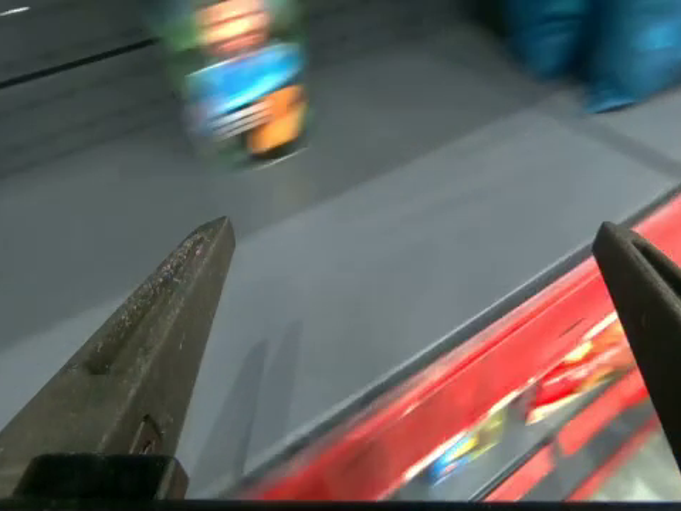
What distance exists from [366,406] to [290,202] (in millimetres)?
131

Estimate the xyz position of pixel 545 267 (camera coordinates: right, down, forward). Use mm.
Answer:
(103, 6, 224)

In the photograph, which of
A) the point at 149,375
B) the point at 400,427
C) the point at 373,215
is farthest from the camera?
the point at 373,215

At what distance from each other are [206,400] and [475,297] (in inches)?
4.99

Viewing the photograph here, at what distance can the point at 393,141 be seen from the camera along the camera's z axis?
0.301 metres

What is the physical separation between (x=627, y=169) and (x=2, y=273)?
1.155ft

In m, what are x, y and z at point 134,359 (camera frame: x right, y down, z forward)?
(-0.035, 0.018, 0.081)

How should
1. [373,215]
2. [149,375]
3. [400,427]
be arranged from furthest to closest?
[373,215], [400,427], [149,375]

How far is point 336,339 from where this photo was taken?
0.669 feet

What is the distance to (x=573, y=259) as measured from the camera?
0.227 meters

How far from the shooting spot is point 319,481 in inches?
6.60

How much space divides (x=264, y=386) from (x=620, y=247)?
0.142 metres

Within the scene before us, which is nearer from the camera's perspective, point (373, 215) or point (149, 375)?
point (149, 375)

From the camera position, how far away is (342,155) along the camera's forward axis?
295mm

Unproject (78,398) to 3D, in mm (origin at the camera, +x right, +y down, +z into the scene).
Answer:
(-41, 22, 75)

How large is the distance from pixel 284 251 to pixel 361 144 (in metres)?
0.101

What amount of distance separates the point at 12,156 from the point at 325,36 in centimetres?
22.8

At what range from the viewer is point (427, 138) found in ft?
0.984

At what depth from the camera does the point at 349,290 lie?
0.222 metres

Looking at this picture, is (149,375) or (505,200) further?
(505,200)

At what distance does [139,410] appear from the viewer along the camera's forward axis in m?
0.077

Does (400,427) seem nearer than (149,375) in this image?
No

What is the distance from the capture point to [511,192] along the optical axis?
0.261 m
